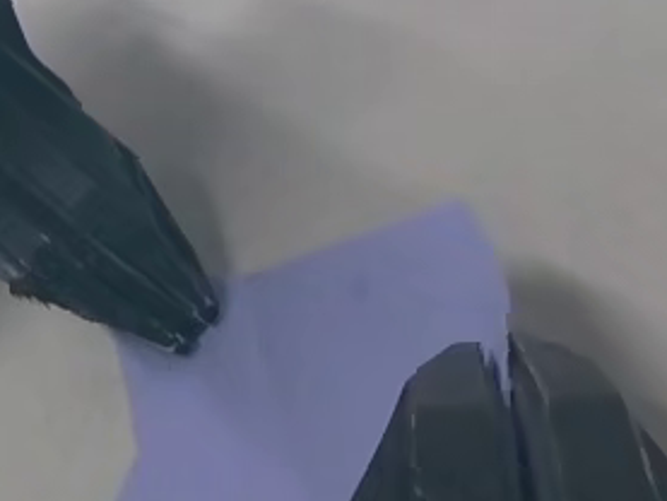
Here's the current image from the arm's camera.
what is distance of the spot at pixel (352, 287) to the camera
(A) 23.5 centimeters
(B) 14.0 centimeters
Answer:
(B)
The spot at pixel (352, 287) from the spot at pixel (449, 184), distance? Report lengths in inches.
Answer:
0.9 inches.
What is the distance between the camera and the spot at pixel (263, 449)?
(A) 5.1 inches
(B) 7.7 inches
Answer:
(A)
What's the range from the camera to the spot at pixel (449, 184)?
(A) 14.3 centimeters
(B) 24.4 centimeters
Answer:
(A)
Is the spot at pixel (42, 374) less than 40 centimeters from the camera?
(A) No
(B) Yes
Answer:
(B)
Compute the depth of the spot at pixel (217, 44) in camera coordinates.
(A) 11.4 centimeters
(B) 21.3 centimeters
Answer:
(B)
